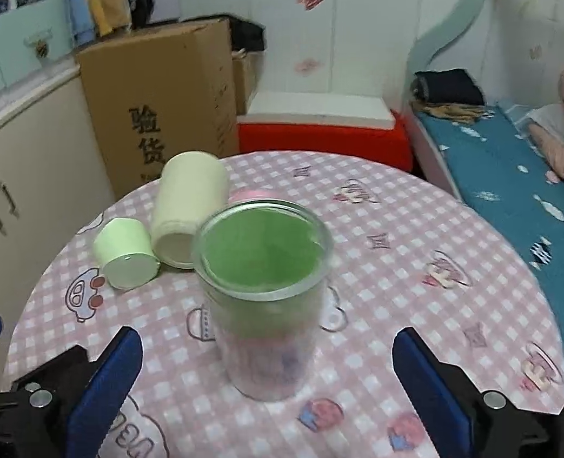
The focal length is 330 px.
### Could you estimate how far pixel x=498, y=293 is from the camera?
0.291 meters

### how far away is pixel x=520, y=344 from pixel x=119, y=279
0.390 meters

### Who's closer to the camera, pixel x=234, y=324 or pixel x=454, y=41?
Pixel x=234, y=324

### Distance from camera to pixel x=236, y=445: does it exceed 0.098 meters?
Yes

### Can you tell how far pixel x=119, y=279 is from the camera?
0.288 meters

### Need depth of pixel x=293, y=198 from the camera.
0.408 meters

### Tell me how far into the scene pixel x=520, y=344 sits, measured from the camera.
0.244 meters

